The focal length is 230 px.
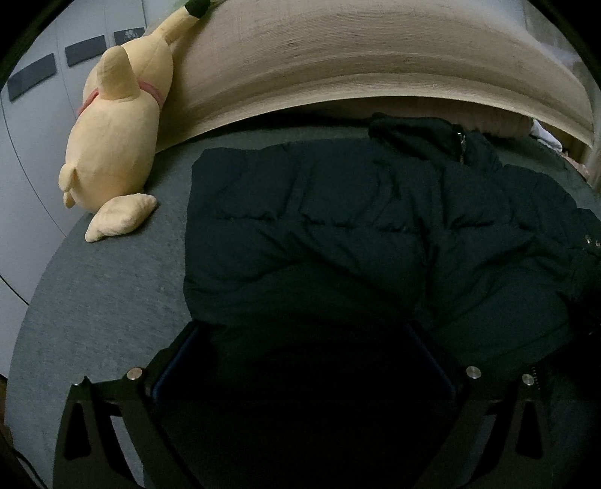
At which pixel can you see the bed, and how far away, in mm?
[105,301], 161 mm

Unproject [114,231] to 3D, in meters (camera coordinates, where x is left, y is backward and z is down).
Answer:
(0.200, -0.189, -0.027)

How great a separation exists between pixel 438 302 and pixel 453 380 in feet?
0.198

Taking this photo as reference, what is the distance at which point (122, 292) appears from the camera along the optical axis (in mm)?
166

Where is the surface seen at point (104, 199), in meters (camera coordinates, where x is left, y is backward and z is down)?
(0.240, -0.201, -0.070)

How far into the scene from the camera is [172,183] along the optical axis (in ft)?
0.904

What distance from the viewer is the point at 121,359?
0.125 meters

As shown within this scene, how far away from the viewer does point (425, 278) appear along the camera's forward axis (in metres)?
0.122

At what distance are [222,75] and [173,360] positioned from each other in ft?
1.255

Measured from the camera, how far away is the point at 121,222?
0.611 ft

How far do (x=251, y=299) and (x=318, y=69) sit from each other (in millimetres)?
327

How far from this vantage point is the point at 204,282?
0.136m

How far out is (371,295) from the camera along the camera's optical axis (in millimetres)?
120

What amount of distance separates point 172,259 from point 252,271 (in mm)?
99

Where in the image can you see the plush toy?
(116, 143)

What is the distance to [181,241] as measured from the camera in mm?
196

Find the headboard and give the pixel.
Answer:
(375,67)

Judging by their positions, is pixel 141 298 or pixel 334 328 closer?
pixel 334 328

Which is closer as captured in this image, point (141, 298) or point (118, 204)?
point (141, 298)

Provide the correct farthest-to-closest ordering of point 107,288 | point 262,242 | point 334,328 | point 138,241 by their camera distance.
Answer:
1. point 138,241
2. point 107,288
3. point 262,242
4. point 334,328
